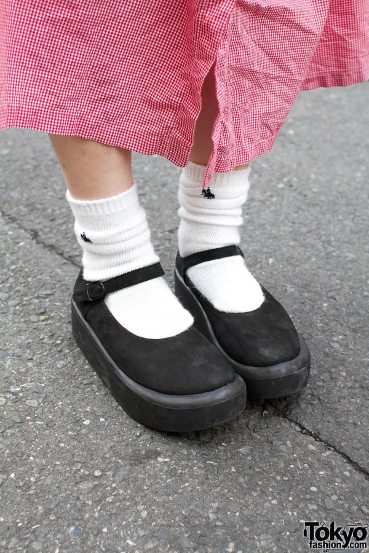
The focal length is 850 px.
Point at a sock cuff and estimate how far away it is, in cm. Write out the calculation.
Pixel: (103, 204)
Opposite edges: (71, 208), (138, 198)
Size in pixels = √((138 - 71)² + (208 - 198)²) = 68 px
Physical size ≈ 7.0 cm
Depth = focal length · physical size / size in pixels = 850 · 7.0 / 68 = 87.5 cm
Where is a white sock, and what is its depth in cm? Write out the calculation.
Pixel: (123, 254)
Opposite edges: (67, 192), (165, 337)
Size in pixels = √((165 - 67)² + (337 - 192)²) = 175 px
Physical size ≈ 18.9 cm
Depth = focal length · physical size / size in pixels = 850 · 18.9 / 175 = 91.8 cm
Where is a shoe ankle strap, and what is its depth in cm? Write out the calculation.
Pixel: (116, 283)
Opposite edges: (72, 297), (162, 268)
Size in pixels = √((162 - 72)² + (297 - 268)²) = 95 px
Physical size ≈ 10.4 cm
Depth = focal length · physical size / size in pixels = 850 · 10.4 / 95 = 93.1 cm
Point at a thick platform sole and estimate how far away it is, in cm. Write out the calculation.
Pixel: (155, 400)
Opposite edges: (73, 334), (226, 421)
Size in pixels = √((226 - 73)² + (421 - 334)²) = 176 px
Physical size ≈ 18.1 cm
Depth = focal length · physical size / size in pixels = 850 · 18.1 / 176 = 87.4 cm
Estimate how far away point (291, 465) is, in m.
0.88
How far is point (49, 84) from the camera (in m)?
0.82
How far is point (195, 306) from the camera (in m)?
1.00
